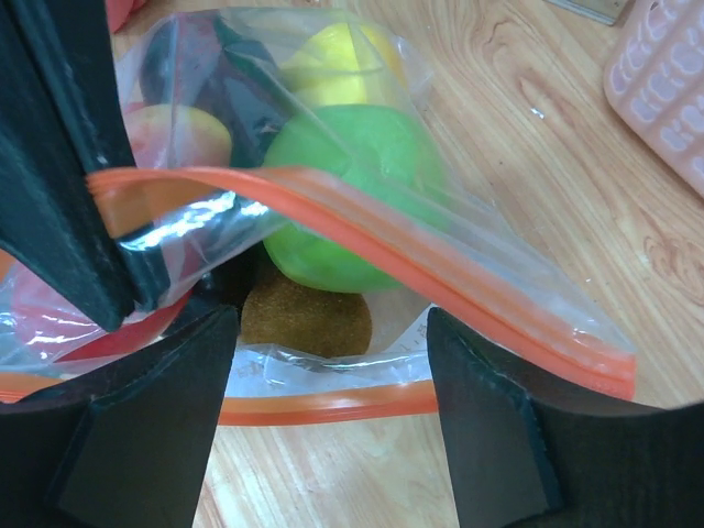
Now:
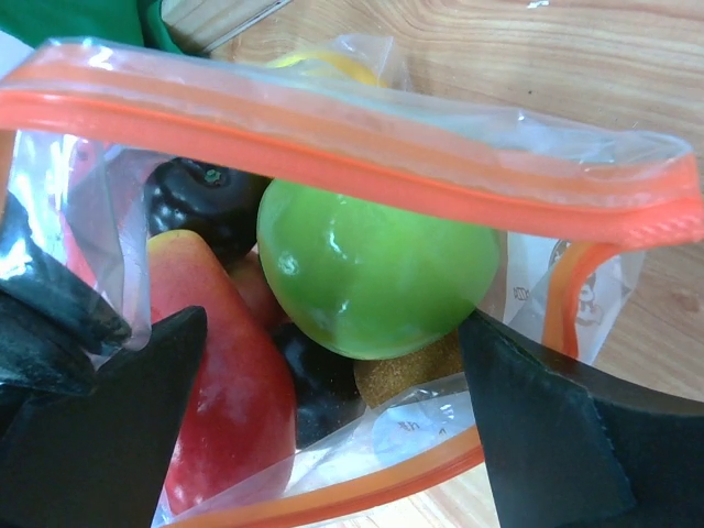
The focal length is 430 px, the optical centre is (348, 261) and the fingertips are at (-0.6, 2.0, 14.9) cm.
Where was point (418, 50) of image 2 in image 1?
[446, 70]
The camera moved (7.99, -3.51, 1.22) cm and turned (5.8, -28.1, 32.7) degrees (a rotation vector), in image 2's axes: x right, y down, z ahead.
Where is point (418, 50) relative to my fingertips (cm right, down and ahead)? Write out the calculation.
Same point in image 1: (446, 70)
Lens distortion: small
With the camera's turn undone = (446, 70) rotated by (-5.8, 28.1, -32.7) degrees = (552, 0)
Parallax in x = 552 - 418 = 134 px
Pixels from centre = 552 - 348 = 204 px
Depth = (focal length * move right - pixels from centre * move ahead) / parallax = (430 * 7.99 - 204 * 1.22) / 134 = (3435.7 - 248.88) / 134 = 3186.82 / 134 = 23.8 cm
Right of the camera = (x - centre x) * depth / focal length = (418 - 348) * 23.8 / 430 = 3.9 cm
Down from the camera = (y - centre y) * depth / focal length = (50 - 261) * 23.8 / 430 = -11.7 cm
From the fingertips = (right, down, depth) - fingertips = (3.9, -11.7, 23.8) - (-0.6, 2.0, 14.9) = (4.5, -13.7, 8.9) cm
Would the fingertips close on that exact spot? no
